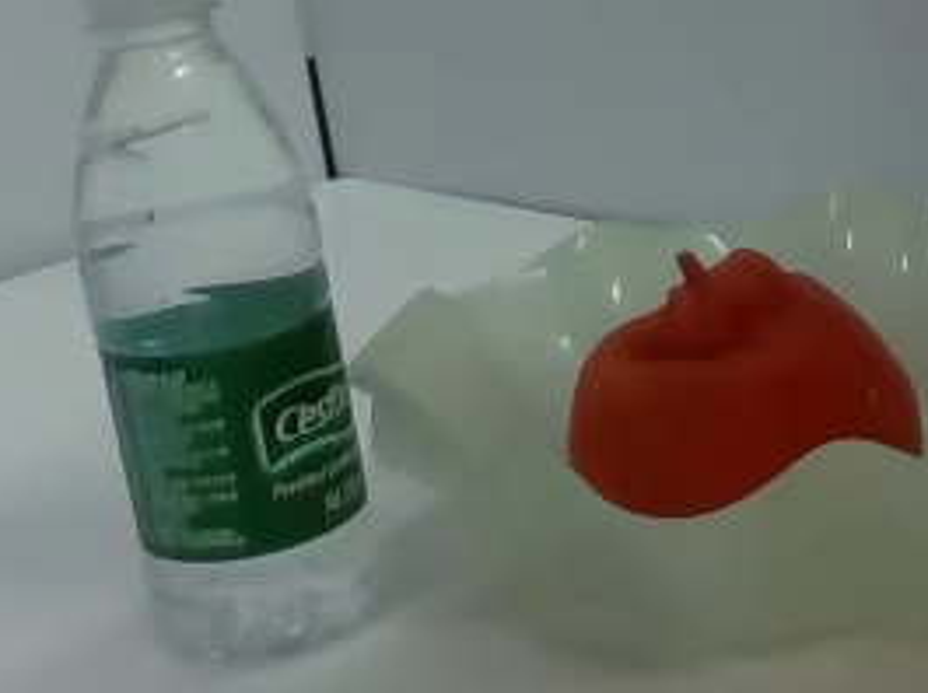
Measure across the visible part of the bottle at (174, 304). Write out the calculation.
Actual span ≈ 5.8 cm
Opposite edges: (91, 321), (325, 274)
Span in pixels = √((325 − 91)² + (321 − 274)²) = 239 px
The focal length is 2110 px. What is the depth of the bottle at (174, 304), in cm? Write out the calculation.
Distance from the camera = focal length × actual span / span in pixels = 2110 × 5.8 / 239 = 51.2 cm
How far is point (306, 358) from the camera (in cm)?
51.1
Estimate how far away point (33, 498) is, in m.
0.669
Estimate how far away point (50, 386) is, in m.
0.784
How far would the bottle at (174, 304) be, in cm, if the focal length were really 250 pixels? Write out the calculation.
Distance from the camera = focal length × actual span / span in pixels = 250 × 5.8 / 239 = 6.1 cm
